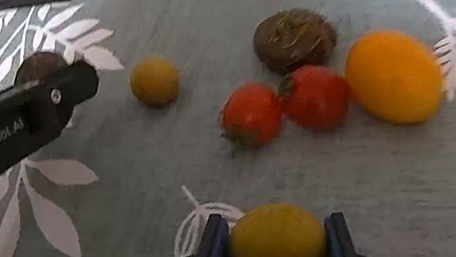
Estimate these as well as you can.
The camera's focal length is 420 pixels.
**In a mirrored copy of the camera image, which side of the bigger orange-yellow fruit @ (391, 72) would the yellow-green fruit @ (278, 246) appear on: left or right?**
right

**If the arm swaps the places of the bigger orange-yellow fruit @ (391, 72) and the yellow-green fruit @ (278, 246), which way does the bigger orange-yellow fruit @ (391, 72) travel in the image, right or left?**
left

